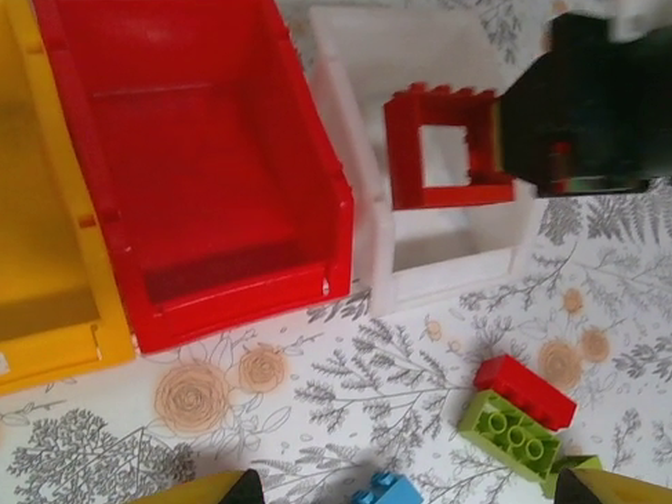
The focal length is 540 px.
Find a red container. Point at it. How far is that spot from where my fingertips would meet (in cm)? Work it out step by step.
Where the fingertips would meet: at (409, 494), depth ≈ 9.4 cm
Red container: at (218, 187), depth ≈ 34.0 cm
Forward = object depth − fingertip depth = 34.0 − 9.4 = 24.6 cm
Right of the fingertips ≈ -11.6 cm
Down from the fingertips ≈ -10.4 cm
Distance = √(forward² + right² + down²) = √(24.6² + (-11.6)² + (-10.4)²) = 29.1 cm
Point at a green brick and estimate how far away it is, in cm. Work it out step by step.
Location: (494, 424)
Edges: (469, 407), (551, 463)
Apparent size = √((551 − 469)² + (463 − 407)²) = 99 px
Actual size ≈ 6.8 cm
Distance from the camera = focal length × actual size ÷ apparent size = 540 × 6.8 ÷ 99 = 37.1 cm
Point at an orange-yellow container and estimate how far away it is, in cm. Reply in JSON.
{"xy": [37, 309], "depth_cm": 28.3}
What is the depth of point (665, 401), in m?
0.44
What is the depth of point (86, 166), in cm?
24.0
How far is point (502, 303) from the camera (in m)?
0.40
